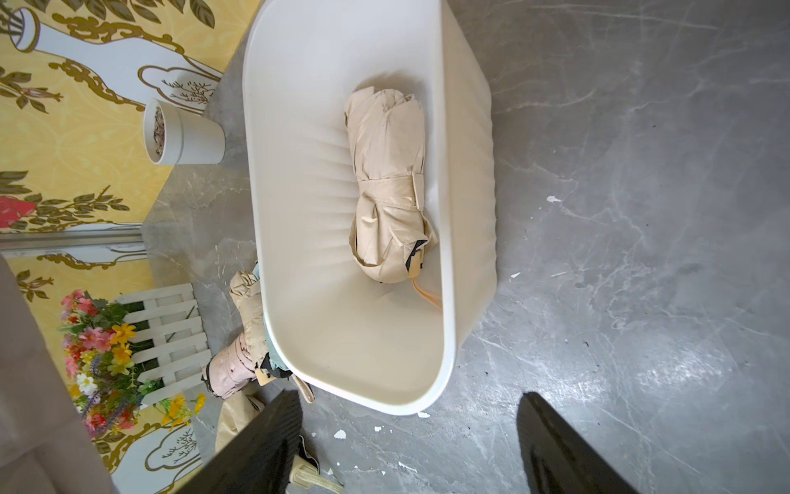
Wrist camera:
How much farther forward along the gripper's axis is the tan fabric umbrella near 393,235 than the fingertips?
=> approx. 16.8 cm
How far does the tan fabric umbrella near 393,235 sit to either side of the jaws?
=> 0.9 cm to the left
